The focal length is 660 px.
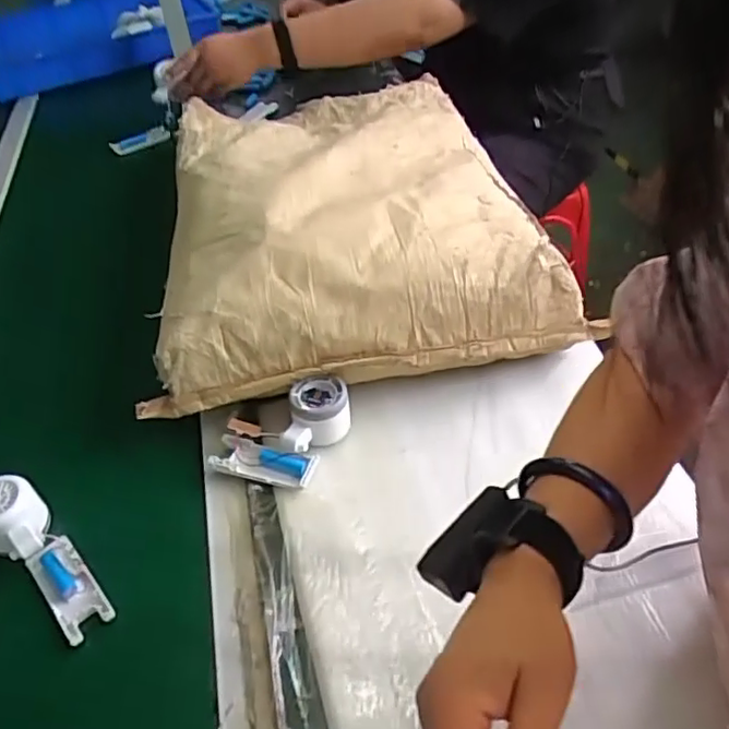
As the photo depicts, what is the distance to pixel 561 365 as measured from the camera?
0.738 m

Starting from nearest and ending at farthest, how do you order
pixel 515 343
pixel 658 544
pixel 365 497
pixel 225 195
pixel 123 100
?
pixel 658 544, pixel 365 497, pixel 515 343, pixel 225 195, pixel 123 100

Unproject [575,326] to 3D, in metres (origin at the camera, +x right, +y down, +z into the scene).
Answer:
(0.224, -0.040, 0.698)

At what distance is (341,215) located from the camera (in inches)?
28.27

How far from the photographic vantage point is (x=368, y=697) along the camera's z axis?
1.648 feet

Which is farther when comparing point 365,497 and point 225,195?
point 225,195

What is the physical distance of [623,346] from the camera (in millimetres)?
424

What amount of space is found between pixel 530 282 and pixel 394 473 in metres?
0.240

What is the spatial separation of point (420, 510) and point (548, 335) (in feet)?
0.757

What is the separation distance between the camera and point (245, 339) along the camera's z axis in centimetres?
65.3

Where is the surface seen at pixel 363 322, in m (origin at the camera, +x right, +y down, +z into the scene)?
(-0.001, -0.042, 0.651)

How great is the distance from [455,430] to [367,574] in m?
0.183

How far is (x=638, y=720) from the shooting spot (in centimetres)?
51.2

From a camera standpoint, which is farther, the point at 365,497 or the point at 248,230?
the point at 248,230

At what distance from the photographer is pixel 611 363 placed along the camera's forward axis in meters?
0.431

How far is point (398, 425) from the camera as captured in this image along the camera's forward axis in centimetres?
67.3

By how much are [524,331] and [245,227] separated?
1.043ft

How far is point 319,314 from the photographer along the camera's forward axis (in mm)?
641

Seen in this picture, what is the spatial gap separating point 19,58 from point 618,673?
1498 mm

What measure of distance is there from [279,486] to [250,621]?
4.94 inches

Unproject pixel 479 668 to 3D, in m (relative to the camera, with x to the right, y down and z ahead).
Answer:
(0.053, 0.140, 0.307)

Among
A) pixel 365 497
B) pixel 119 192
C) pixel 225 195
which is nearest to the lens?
pixel 365 497
